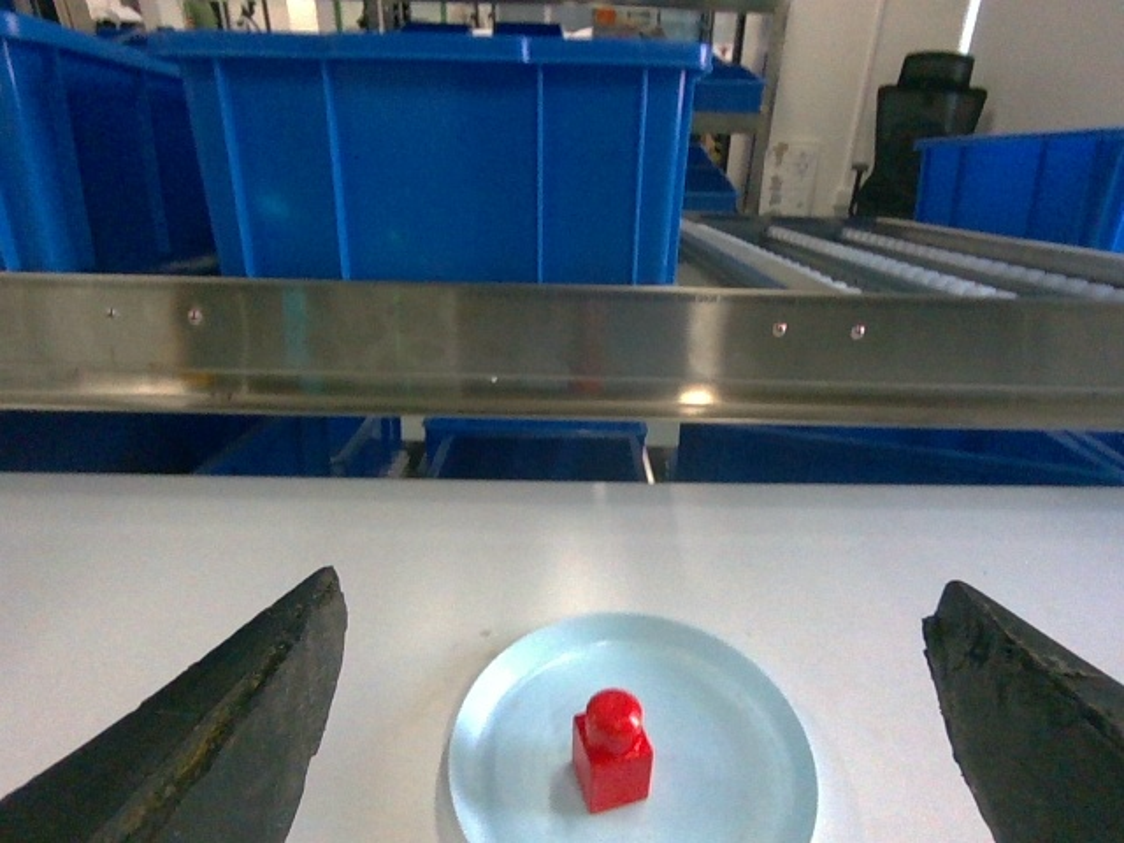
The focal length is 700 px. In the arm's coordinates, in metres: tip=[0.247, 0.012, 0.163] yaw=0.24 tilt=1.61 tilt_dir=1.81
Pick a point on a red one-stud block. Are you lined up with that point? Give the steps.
Red one-stud block: at (613, 750)
Spot straight below the gripper: below the image
Error right in the image ≈ 0.011 m
Error up in the image ≈ 0.139 m
Image right, in the arm's axes = (cos(yaw), sin(yaw)) = (cos(0.24), sin(0.24)) = (0.971, 0.238)
Image up, in the arm's axes = (-sin(yaw), cos(yaw)) = (-0.238, 0.971)
Move = error right × image right + error up × image up = 0.011 × (0.971, 0.238) + 0.139 × (-0.238, 0.971) = (-0.022, 0.138) m
Goal = tip + move = (0.247, 0.012) + (-0.022, 0.138) = (0.225, 0.150) m
Distance to move = √((-0.022)² + 0.138²) = 0.140 m
Lined up (within 0.02 m)? 0.140 ≥ 0.02, so no
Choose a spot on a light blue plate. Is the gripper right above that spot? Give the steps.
Light blue plate: at (738, 705)
Spot straight below the gripper: below the image
Error right in the image ≈ 0.085 m
Error up in the image ≈ 0.197 m
Image right, in the arm's axes = (cos(yaw), sin(yaw)) = (cos(0.24), sin(0.24)) = (0.971, 0.238)
Image up, in the arm's axes = (-sin(yaw), cos(yaw)) = (-0.238, 0.971)
Move = error right × image right + error up × image up = 0.085 × (0.971, 0.238) + 0.197 × (-0.238, 0.971) = (0.036, 0.212) m
Goal = tip + move = (0.247, 0.012) + (0.036, 0.212) = (0.283, 0.224) m
Distance to move = √(0.036² + 0.212²) = 0.215 m
Lined up (within 0.02 m)? 0.215 ≥ 0.02, so no
